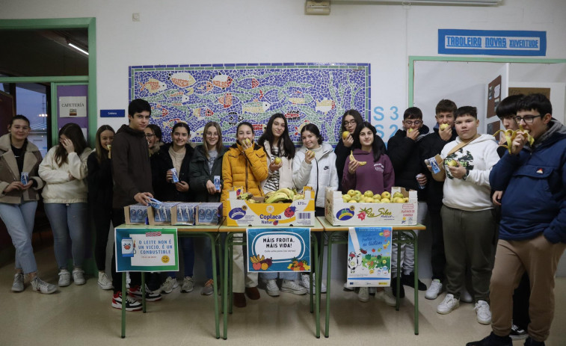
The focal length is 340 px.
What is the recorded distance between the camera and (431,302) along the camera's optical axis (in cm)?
315

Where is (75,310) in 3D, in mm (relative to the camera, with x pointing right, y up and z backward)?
(-1817, -1203, -2994)

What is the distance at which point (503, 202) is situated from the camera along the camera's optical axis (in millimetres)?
2195

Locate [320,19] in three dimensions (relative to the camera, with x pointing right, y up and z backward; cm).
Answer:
(41, 169, -377)

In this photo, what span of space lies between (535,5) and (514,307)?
10.9 ft

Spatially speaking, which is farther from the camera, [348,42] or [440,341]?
[348,42]

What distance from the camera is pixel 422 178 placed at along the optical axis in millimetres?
3230

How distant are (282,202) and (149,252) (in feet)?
3.33

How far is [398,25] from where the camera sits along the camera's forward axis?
149 inches

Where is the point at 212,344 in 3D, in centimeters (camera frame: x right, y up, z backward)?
(-50, -122, -243)

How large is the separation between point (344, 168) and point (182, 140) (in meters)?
1.63

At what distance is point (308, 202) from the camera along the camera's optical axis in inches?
96.0

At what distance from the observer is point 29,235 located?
3543 millimetres

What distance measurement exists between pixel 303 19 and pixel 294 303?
9.71 feet

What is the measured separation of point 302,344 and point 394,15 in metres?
3.44

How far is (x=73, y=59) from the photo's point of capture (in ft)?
13.9

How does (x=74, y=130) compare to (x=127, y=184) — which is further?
(x=74, y=130)

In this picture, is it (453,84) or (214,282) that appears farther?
(453,84)

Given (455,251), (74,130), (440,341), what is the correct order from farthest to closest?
(74,130)
(455,251)
(440,341)

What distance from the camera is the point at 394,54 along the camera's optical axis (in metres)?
3.79

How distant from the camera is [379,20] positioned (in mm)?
3787

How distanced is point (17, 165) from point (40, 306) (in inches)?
57.0

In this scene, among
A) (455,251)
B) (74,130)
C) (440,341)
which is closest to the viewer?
(440,341)
